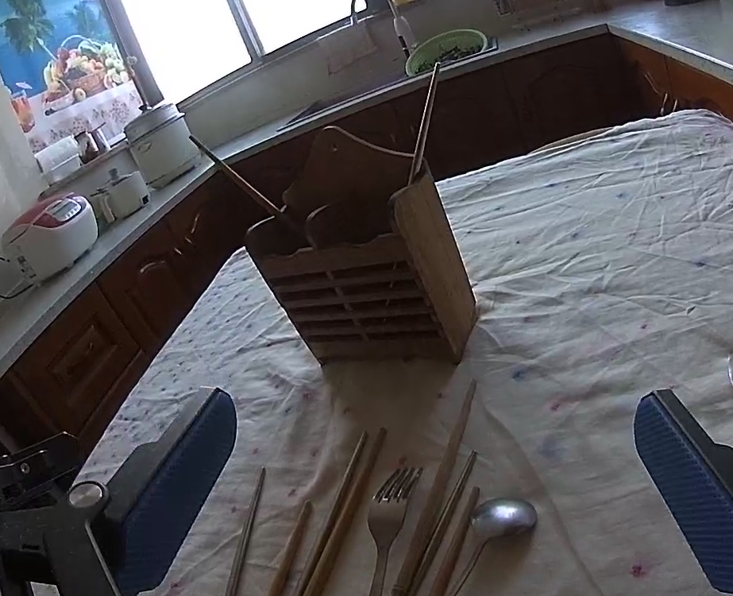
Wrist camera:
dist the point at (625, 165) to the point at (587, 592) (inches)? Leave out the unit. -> 18.7
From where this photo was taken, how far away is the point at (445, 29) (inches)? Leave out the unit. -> 67.6
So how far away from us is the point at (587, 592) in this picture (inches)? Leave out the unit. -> 7.3
